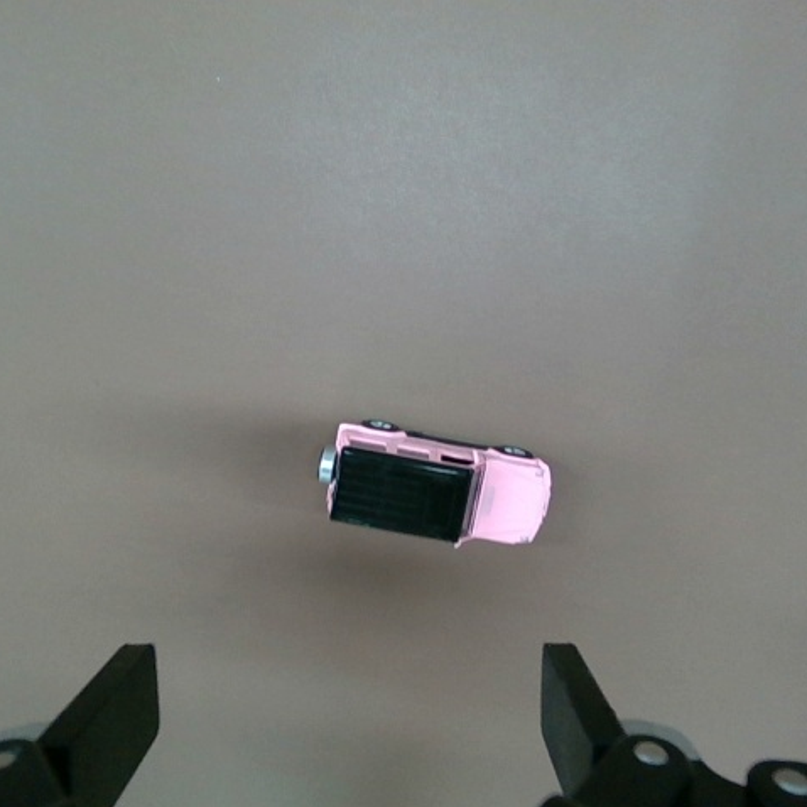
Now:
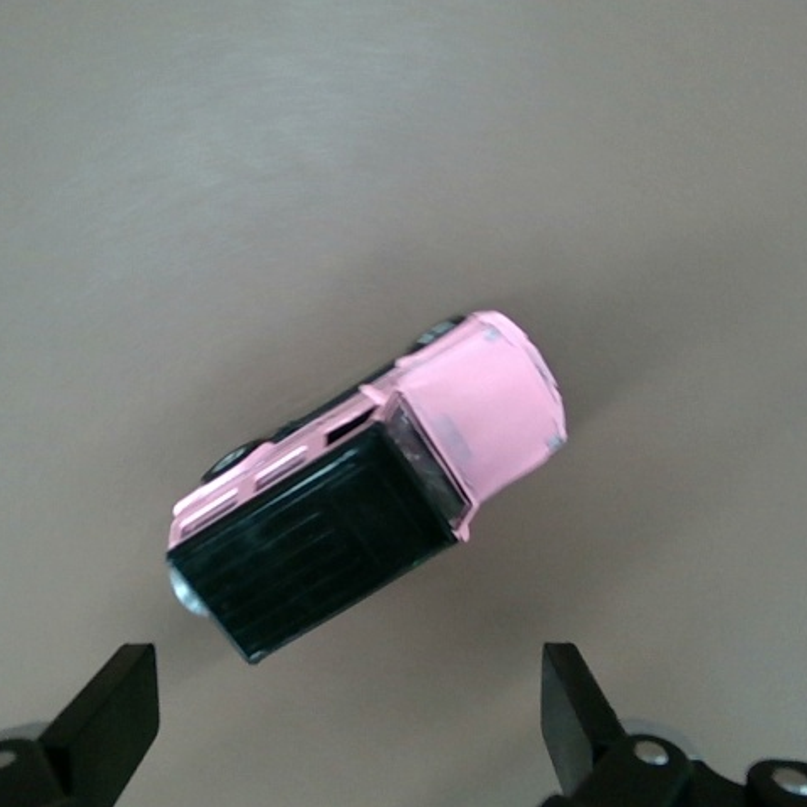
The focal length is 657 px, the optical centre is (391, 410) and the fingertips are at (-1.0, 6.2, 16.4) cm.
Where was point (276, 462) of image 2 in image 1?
[410, 447]
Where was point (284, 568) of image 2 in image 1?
[384, 493]
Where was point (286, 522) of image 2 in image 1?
[402, 476]
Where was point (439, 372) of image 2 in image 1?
[507, 470]
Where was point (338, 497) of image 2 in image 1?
[432, 484]
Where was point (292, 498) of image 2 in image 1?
[414, 470]
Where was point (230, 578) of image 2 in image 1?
[359, 478]
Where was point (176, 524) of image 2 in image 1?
[344, 435]
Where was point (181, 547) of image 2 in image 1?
[350, 449]
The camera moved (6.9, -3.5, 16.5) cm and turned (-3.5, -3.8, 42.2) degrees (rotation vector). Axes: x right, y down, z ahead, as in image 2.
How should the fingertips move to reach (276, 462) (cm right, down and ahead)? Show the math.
Match in image 1: (410, 447)
Lens distortion: small
Corrected for the turn = (410, 447) rotated by (3.5, 3.8, -42.2) degrees = (456, 373)
Shift in x = 456 - 276 = 180 px
Pixels from centre = 456 - 391 = 65 px
Depth = (focal length · move right - pixels from centre · move ahead) / shift = (657 · 6.9 - 65 · 16.5) / 180 = (4533.3 - 1072.5) / 180 = 3460.8 / 180 = 19.2 cm
Right of the camera = (x - centre x) · depth / focal length = (276 - 391) · 19.2 / 657 = -3.4 cm
Down from the camera = (y - centre y) · depth / focal length = (462 - 410) · 19.2 / 657 = 1.5 cm
Offset = (right, down, depth) - fingertips = (-3.4, 1.5, 19.2) - (-1.0, 6.2, 16.4) = (-2.4, -4.7, 2.8) cm
Between the fingers? no
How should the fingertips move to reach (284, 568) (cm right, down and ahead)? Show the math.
Match in image 1: (384, 493)
Lens distortion: small
Corrected for the turn = (384, 493) rotated by (3.5, 3.8, -42.2) degrees = (467, 424)
Shift in x = 467 - 284 = 183 px
Pixels from centre = 467 - 391 = 76 px
Depth = (focal length · move right - pixels from centre · move ahead) / shift = (657 · 6.9 - 76 · 16.5) / 183 = (4533.3 - 1254) / 183 = 3279.3 / 183 = 17.9 cm
Right of the camera = (x - centre x) · depth / focal length = (284 - 391) · 17.9 / 657 = -2.9 cm
Down from the camera = (y - centre y) · depth / focal length = (568 - 410) · 17.9 / 657 = 4.3 cm
Offset = (right, down, depth) - fingertips = (-2.9, 4.3, 17.9) - (-1.0, 6.2, 16.4) = (-1.9, -1.9, 1.5) cm
Between the fingers? no
